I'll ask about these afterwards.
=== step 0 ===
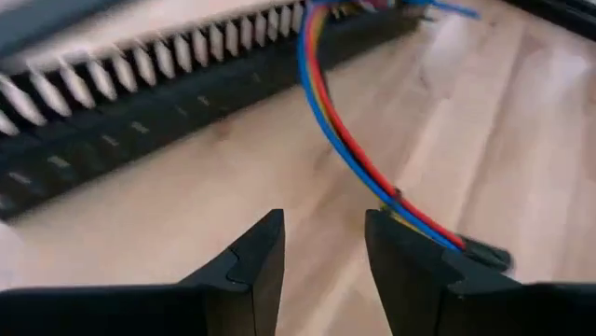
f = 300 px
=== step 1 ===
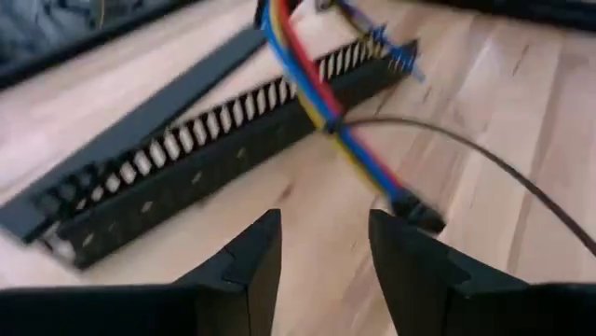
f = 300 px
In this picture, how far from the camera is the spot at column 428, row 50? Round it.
43 cm.

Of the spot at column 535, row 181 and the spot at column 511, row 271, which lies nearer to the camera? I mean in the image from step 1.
The spot at column 511, row 271.

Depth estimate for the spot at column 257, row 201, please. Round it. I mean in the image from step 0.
19 cm.

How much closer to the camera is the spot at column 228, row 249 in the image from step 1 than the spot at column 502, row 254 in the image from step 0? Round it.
12 cm.

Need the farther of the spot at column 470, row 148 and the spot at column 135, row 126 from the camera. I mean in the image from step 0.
The spot at column 470, row 148.

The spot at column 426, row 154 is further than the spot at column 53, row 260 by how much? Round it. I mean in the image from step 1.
7 cm.

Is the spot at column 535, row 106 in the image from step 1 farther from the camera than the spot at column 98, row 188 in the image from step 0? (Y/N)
Y.

